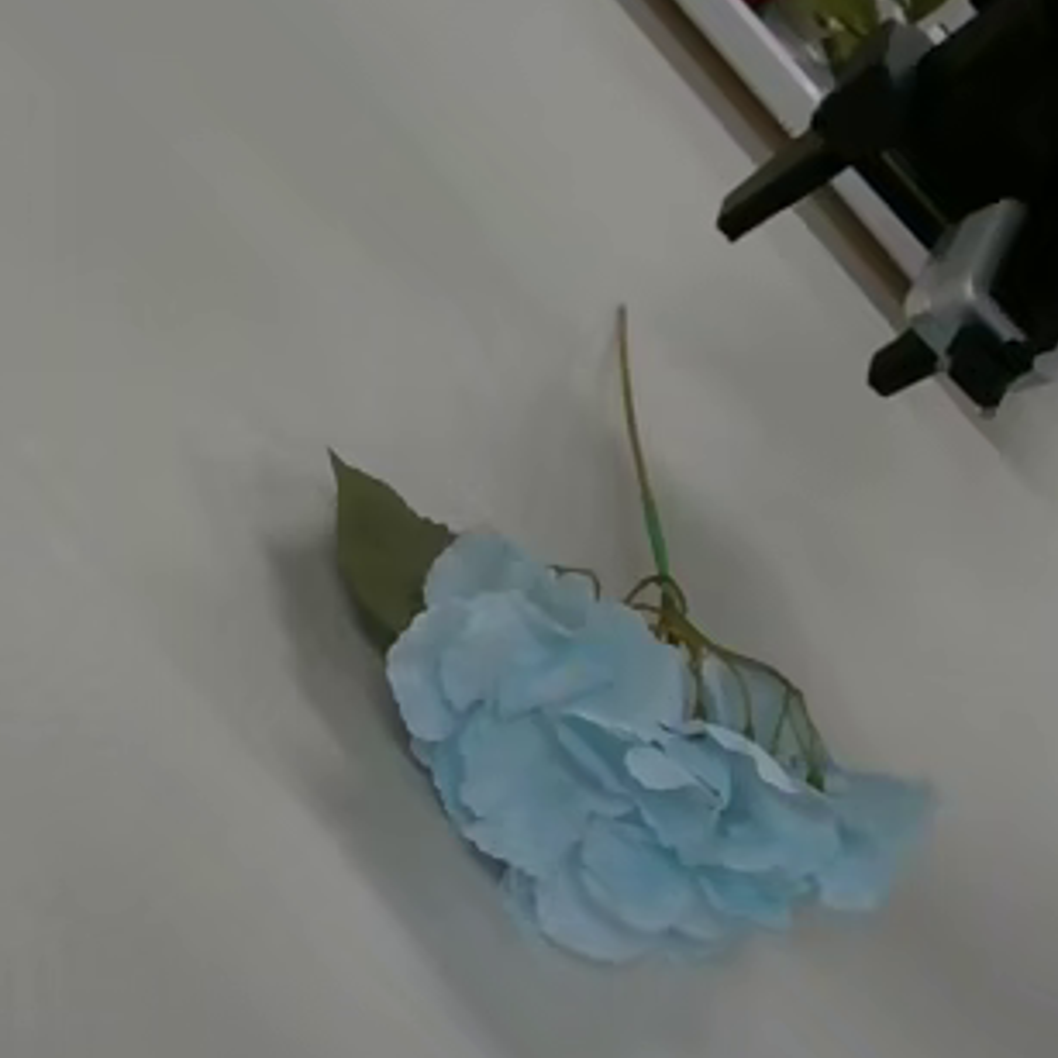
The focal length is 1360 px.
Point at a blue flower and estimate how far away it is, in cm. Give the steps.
Position in the image: (597, 790)
Opposite edges: (389, 667), (854, 908)
Apparent span = √((854 - 389)² + (908 - 667)²) = 524 px
True span ≈ 14.7 cm
Depth = focal length × true span / apparent span = 1360 × 14.7 / 524 = 38.2 cm
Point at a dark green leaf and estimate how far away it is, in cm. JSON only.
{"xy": [384, 553], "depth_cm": 40.7}
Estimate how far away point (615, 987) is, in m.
0.391
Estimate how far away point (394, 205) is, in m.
0.506
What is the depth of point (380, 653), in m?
0.400
